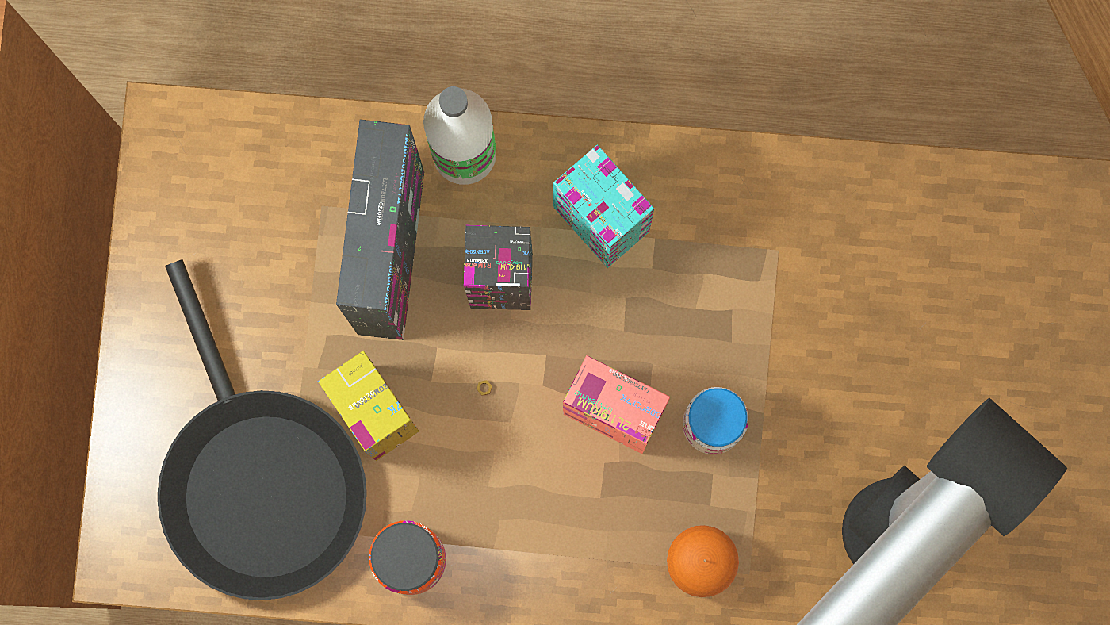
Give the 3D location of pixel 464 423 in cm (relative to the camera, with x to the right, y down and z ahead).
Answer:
(-10.6, 12.9, 293.3)

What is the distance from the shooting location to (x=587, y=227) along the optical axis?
9.265 ft

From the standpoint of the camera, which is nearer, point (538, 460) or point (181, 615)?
point (538, 460)

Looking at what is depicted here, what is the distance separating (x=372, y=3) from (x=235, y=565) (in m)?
1.134

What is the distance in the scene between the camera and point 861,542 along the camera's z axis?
288.0 centimetres

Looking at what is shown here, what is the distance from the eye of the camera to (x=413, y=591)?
2.805 m

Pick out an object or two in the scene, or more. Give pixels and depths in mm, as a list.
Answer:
- box [602, 206]: 2792 mm
- pan [257, 482]: 2922 mm

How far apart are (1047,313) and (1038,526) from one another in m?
0.249

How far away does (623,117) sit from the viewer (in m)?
3.729

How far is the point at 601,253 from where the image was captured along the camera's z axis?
9.505ft

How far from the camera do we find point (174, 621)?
3.640 meters

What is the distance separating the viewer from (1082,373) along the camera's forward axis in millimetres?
2938

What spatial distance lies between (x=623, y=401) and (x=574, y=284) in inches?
9.04

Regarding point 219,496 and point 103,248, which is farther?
point 103,248

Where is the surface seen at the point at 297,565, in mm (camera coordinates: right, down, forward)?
(-298, 292, 2910)

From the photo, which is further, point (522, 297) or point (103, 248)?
point (103, 248)

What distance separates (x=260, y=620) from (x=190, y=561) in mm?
777

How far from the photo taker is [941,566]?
247.1 cm
